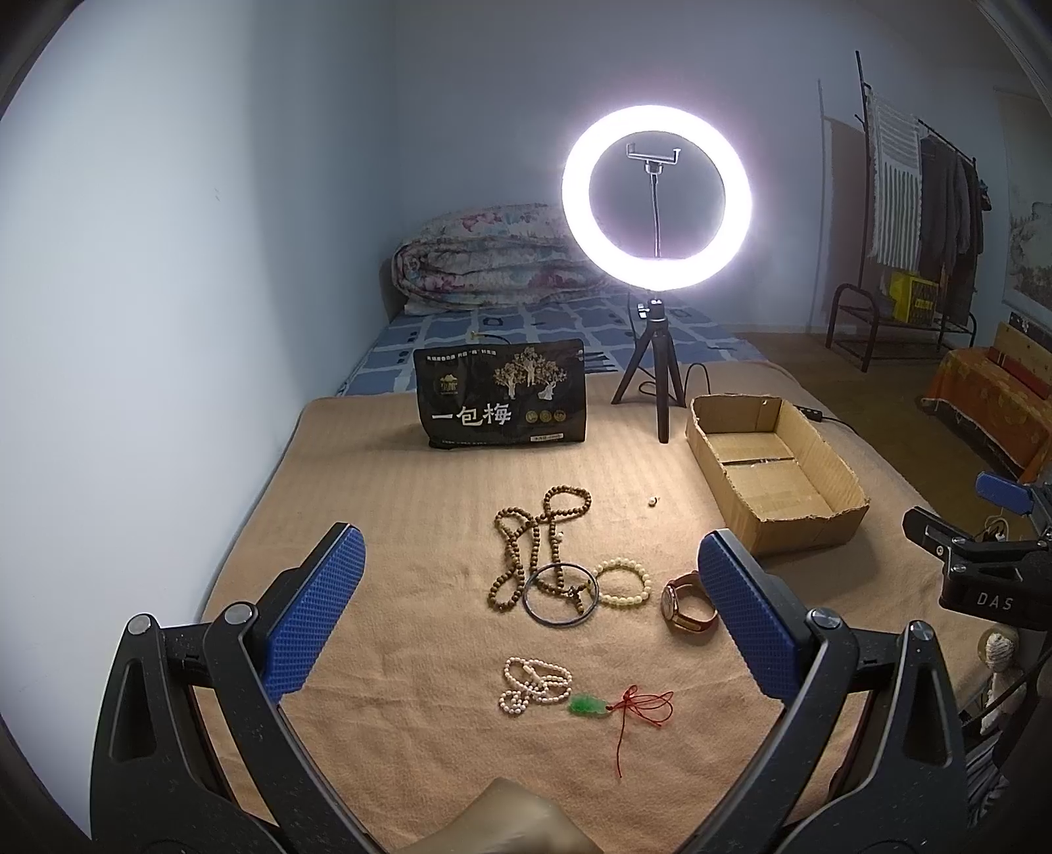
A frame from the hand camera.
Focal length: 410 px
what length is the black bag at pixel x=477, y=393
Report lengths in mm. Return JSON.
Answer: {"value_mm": 233}
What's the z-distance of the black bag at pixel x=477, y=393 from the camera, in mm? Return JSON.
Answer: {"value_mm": 558}
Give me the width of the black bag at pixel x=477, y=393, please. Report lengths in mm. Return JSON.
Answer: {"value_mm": 141}
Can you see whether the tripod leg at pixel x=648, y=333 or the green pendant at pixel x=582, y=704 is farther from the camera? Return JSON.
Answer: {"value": "tripod leg"}
